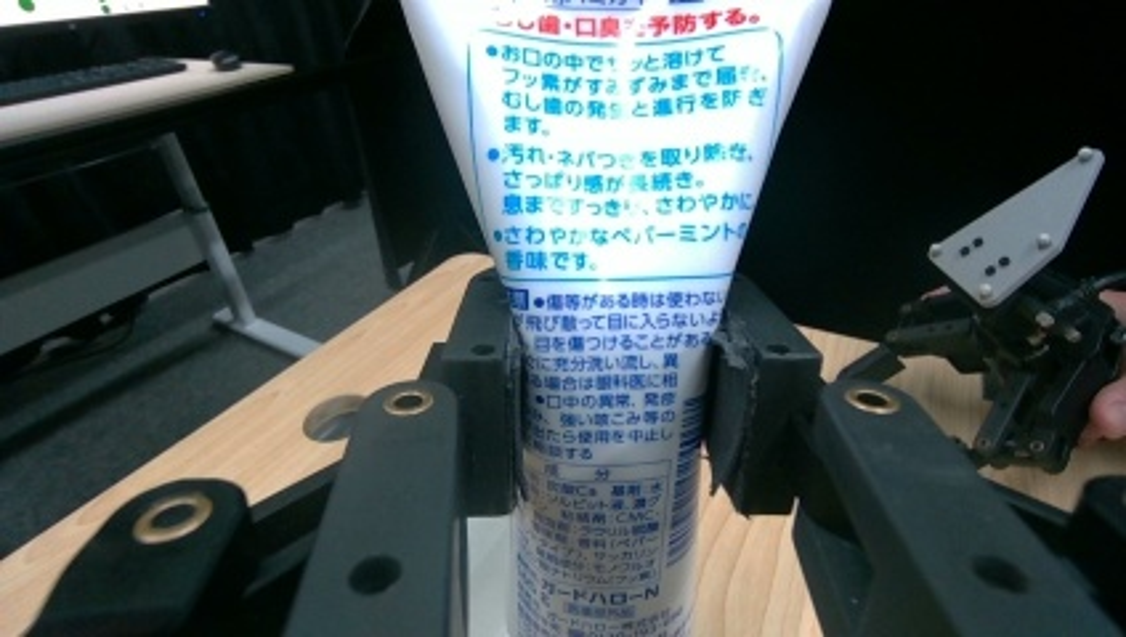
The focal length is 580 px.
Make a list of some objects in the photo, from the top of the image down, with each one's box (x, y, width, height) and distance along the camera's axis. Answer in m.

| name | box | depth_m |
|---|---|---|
| black computer mouse | [210, 50, 32, 22] | 1.214 |
| black keyboard | [0, 58, 186, 48] | 1.189 |
| white desk | [0, 61, 319, 297] | 1.277 |

